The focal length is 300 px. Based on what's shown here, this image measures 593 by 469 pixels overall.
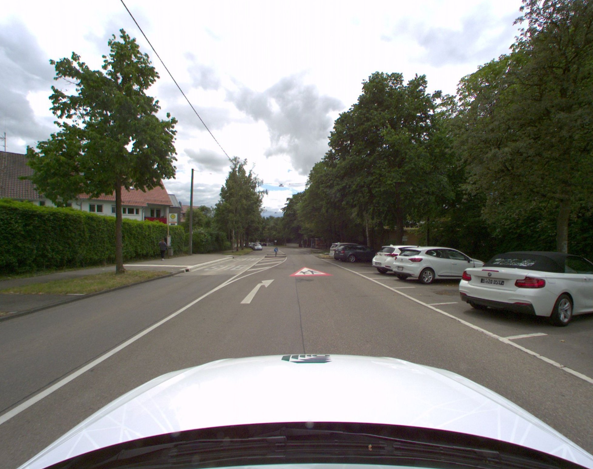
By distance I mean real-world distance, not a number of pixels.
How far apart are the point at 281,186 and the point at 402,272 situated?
21792 millimetres

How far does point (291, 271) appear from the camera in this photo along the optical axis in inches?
631

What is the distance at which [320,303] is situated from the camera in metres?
7.43

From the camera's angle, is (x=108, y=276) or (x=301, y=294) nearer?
(x=301, y=294)

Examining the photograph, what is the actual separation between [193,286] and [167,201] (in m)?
34.2

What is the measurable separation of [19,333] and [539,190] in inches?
604

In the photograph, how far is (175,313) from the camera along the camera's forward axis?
6609 mm

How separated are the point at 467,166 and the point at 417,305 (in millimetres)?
6177

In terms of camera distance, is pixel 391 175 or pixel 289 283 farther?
pixel 391 175

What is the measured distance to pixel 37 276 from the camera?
1236 centimetres

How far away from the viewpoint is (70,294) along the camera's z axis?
869 cm

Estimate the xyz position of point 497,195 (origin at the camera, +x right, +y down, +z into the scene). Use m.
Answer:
(7.71, -1.48, 11.20)

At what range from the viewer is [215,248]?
43.9m

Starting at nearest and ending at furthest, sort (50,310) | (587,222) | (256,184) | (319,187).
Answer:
(50,310) < (587,222) < (319,187) < (256,184)

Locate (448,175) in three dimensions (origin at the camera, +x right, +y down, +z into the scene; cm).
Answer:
(1153, -438, 2224)

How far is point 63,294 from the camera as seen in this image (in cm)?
860

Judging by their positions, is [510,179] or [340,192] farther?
[340,192]

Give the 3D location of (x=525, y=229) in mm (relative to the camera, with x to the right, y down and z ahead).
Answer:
(13339, -296, 16892)

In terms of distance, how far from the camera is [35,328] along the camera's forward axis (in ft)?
18.3

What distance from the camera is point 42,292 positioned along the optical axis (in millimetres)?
8644

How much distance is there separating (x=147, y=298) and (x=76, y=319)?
220cm

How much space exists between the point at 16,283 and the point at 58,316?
5.63 m

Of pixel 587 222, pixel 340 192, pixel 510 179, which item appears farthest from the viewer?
pixel 340 192
